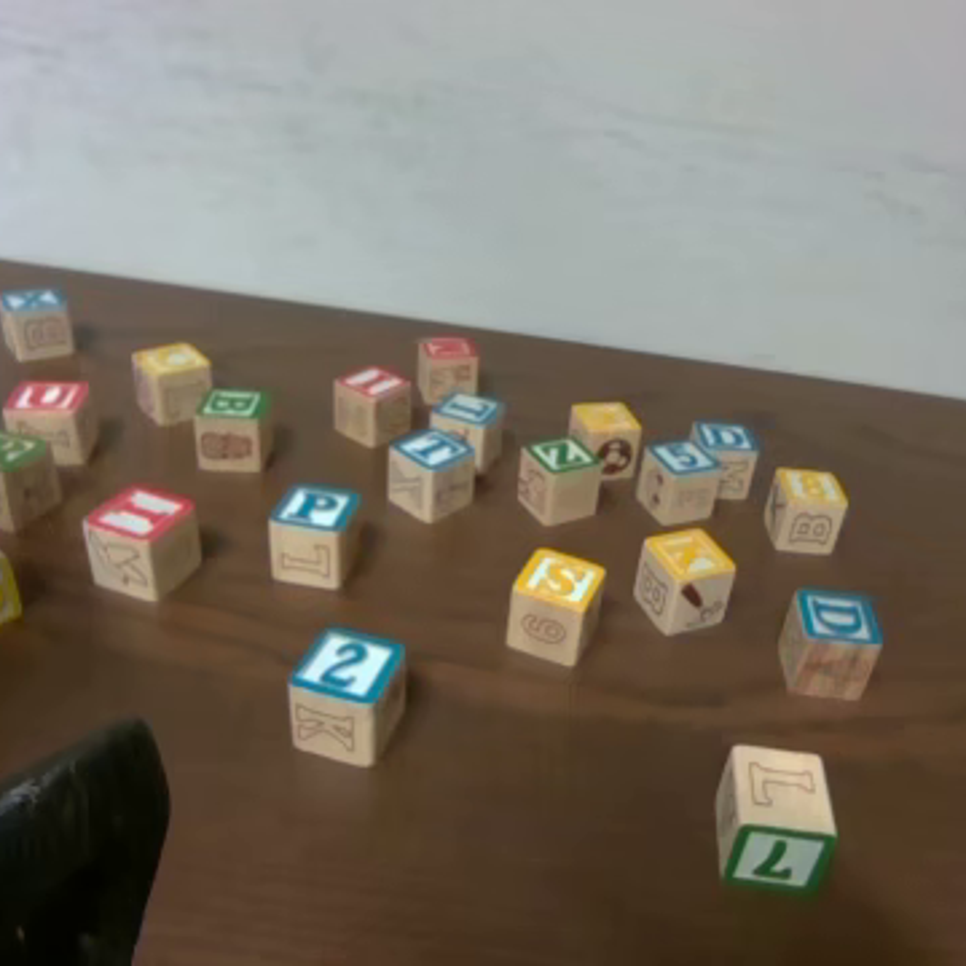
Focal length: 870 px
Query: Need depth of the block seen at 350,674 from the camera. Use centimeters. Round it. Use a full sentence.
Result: Judging by eye, the block seen at 350,674 is 28 cm from the camera.
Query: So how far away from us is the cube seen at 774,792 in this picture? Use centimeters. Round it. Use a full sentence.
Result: The distance between the lens and the cube seen at 774,792 is 27 cm.
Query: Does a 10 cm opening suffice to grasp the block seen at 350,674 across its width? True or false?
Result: True
